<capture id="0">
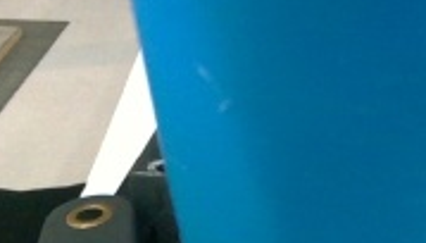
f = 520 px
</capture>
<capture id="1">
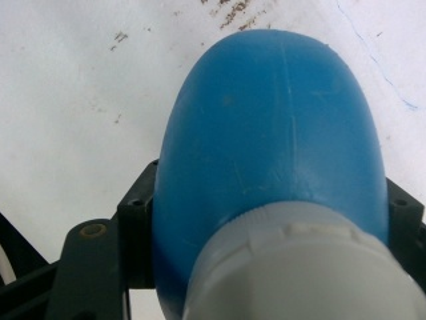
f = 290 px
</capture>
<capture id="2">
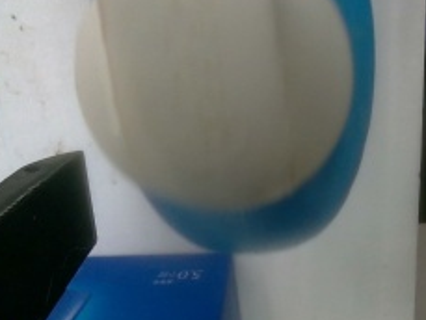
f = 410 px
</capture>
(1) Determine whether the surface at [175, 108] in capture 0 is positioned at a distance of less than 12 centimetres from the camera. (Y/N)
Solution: Y.
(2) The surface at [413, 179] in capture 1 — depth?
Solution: 21.8 centimetres.
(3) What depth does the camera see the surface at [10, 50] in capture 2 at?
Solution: 28.4 centimetres.
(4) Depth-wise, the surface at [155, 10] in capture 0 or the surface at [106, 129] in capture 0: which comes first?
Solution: The surface at [155, 10] in capture 0.
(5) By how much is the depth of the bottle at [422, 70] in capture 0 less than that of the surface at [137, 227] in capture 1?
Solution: 4.6 centimetres.
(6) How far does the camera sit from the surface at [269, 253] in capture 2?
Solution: 31.2 centimetres.
